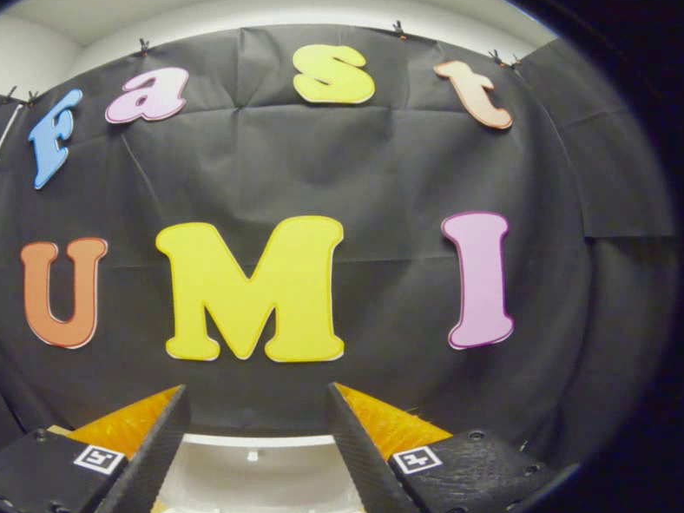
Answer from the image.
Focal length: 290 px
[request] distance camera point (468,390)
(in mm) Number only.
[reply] 524
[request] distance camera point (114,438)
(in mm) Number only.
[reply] 55
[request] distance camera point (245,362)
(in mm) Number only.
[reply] 459
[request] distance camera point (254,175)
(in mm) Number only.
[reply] 488
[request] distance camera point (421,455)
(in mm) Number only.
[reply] 67
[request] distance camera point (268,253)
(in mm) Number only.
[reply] 472
